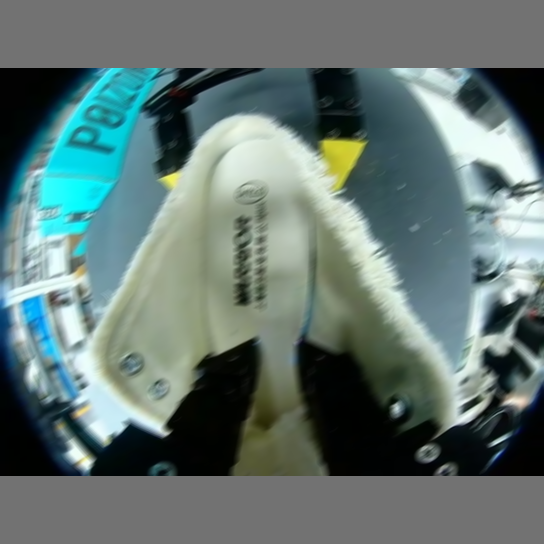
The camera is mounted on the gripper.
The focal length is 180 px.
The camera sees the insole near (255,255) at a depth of 9.8 centimeters.
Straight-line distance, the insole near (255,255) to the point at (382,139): 12.4 centimeters.
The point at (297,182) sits 8.3 centimeters from the camera.
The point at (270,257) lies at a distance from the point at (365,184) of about 7.7 centimeters.
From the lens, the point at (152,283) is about 6.4 centimeters away.
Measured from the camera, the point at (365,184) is 9.4 centimeters away.
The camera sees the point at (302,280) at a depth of 9.7 centimeters.
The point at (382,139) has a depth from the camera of 8.3 centimeters.
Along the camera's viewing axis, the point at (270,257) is 9.7 centimeters out.
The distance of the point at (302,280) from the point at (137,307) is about 8.2 centimeters.
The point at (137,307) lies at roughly 5.5 centimeters from the camera.
